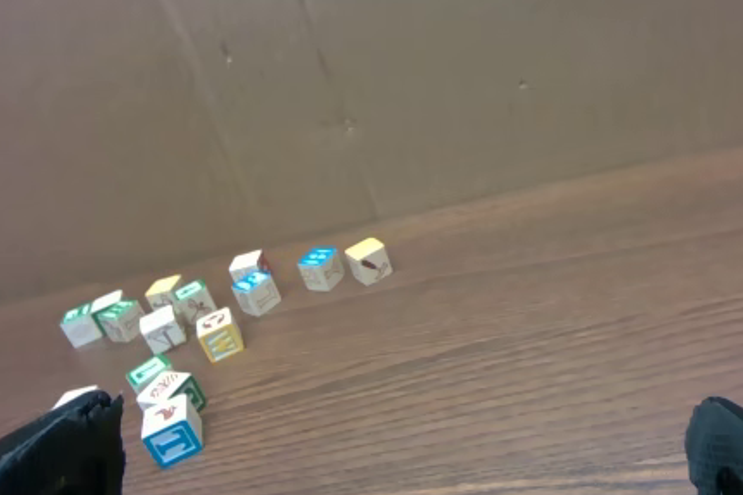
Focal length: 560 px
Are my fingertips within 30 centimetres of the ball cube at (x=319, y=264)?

No

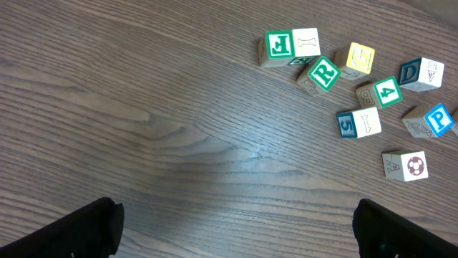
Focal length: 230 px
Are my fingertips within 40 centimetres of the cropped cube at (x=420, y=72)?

Yes

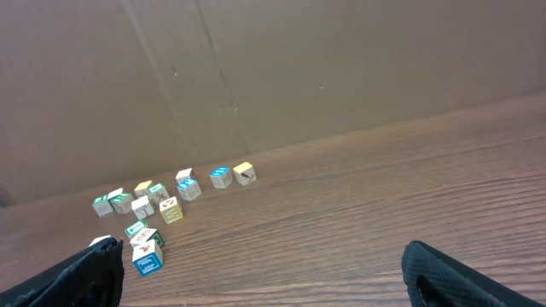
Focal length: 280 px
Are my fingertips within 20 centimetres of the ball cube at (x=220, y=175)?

No

